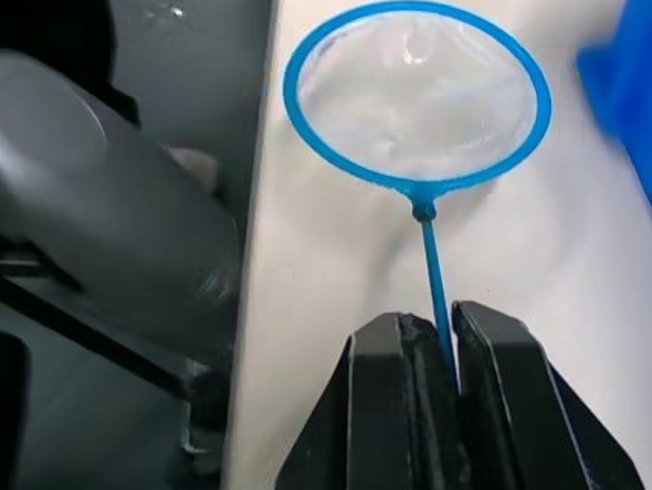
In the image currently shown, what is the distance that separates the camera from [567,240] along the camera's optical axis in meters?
0.175

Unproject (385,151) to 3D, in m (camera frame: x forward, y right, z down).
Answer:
(0.159, 0.016, -0.025)

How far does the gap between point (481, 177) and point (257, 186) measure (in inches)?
2.82

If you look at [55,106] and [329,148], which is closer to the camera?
[329,148]

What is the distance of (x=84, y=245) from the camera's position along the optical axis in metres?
0.370

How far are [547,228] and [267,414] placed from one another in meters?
0.098

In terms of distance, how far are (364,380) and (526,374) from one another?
0.019 metres

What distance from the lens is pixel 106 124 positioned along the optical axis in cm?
37.3

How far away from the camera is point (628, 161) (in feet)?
0.618

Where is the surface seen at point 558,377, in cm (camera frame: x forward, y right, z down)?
(6.9, 2.8, 1.6)

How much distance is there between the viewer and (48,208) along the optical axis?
1.110 ft

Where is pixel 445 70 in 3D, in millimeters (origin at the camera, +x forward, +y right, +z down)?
(169, 34, -49)

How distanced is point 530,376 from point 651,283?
12.4cm

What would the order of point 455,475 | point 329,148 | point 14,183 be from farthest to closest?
point 14,183 > point 329,148 > point 455,475

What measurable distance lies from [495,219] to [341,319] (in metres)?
0.058

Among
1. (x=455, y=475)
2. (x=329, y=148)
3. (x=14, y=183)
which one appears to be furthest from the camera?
(x=14, y=183)

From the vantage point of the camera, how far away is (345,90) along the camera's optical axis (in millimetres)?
166

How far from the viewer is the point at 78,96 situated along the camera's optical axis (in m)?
0.358

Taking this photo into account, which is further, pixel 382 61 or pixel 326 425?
pixel 382 61

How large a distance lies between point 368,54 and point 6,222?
0.829 ft

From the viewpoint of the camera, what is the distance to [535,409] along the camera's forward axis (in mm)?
63

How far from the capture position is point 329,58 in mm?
170

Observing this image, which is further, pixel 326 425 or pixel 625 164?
pixel 625 164
